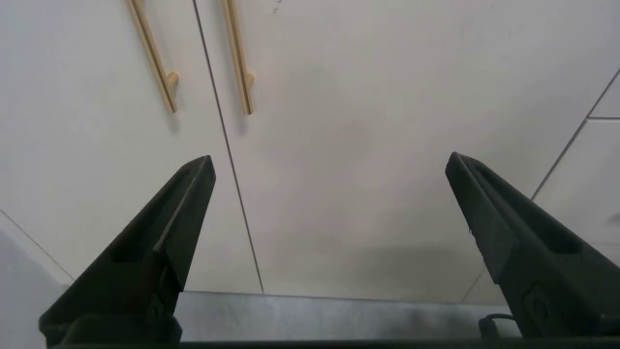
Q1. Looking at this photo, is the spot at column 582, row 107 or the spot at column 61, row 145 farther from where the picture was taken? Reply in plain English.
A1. The farther one is the spot at column 61, row 145.

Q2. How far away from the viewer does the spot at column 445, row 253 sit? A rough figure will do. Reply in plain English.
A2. About 506 millimeters from the camera.

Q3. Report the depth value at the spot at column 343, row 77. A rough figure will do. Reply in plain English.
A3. That's 290 millimeters.

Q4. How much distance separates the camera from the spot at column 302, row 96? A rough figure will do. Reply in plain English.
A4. Approximately 306 millimeters.

